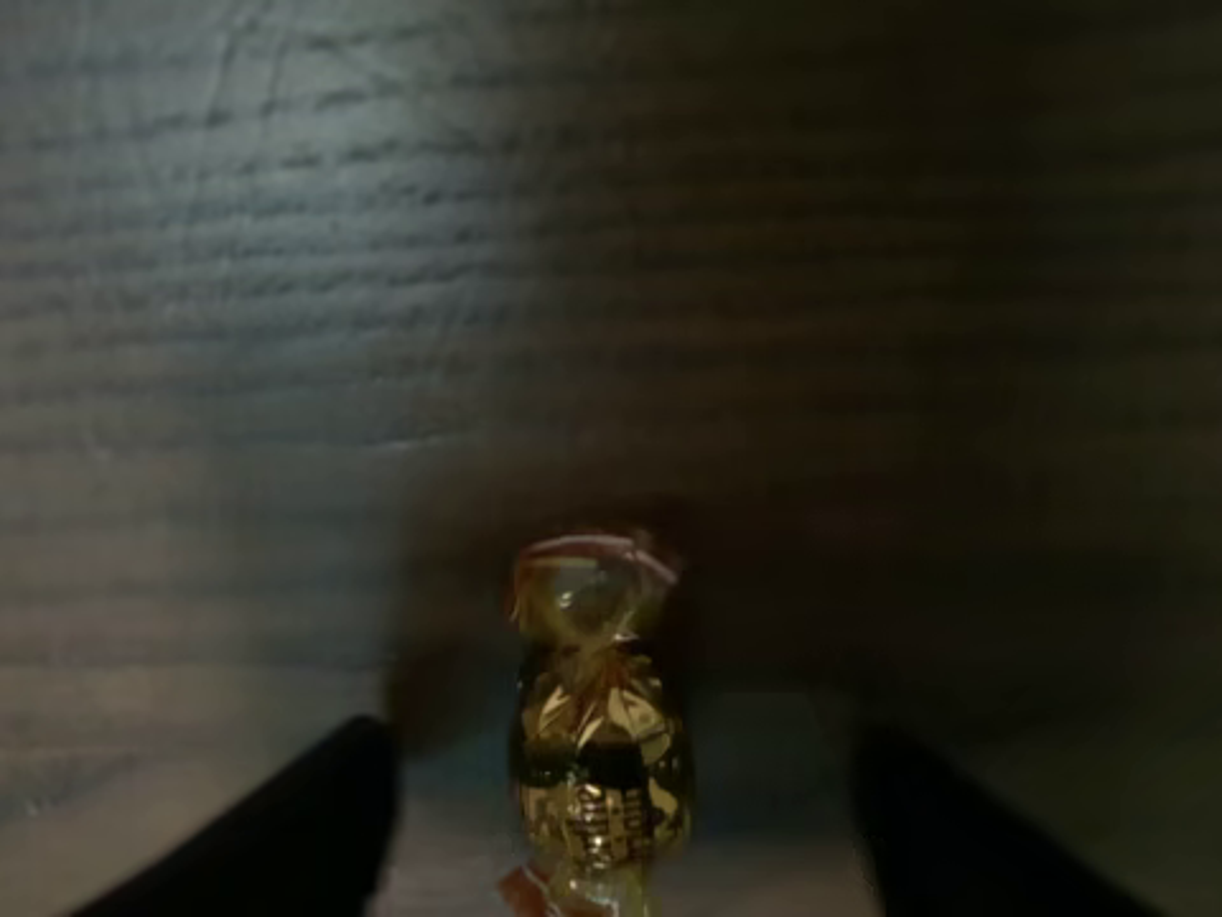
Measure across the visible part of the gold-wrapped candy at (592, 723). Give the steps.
True size ≈ 1.8 cm
Edge pixels: (514, 721), (682, 726)
Size in the image = √((682 - 514)² + (726 - 721)²) = 168 px
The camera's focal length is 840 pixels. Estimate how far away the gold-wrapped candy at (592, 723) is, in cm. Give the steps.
Distance from the camera = focal length · true size / size in the image = 840 · 1.8 / 168 = 9.0 cm
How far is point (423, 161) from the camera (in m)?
0.075
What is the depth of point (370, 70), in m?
0.073
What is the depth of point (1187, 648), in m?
0.091
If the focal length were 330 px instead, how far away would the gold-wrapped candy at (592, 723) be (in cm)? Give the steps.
Distance from the camera = focal length · true size / size in the image = 330 · 1.8 / 168 = 3.5 cm
